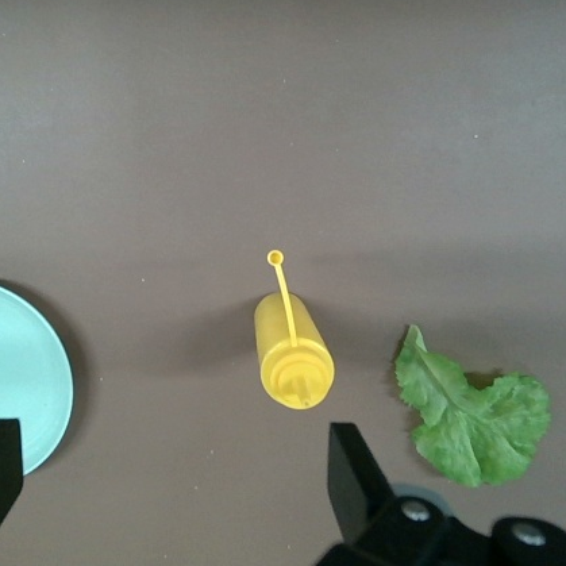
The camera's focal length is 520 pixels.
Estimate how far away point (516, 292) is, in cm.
46.3
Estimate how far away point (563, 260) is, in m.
0.46
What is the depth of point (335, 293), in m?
0.47
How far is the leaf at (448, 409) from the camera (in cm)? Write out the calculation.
Actual size ~ 13.1 cm
Edges: (401, 388), (535, 447)
Size in pixels = sqrt((535 - 401)**2 + (447 - 388)**2) = 146 px
Distance = focal length * actual size / size in pixels = 520 * 13.1 / 146 = 46.7 cm
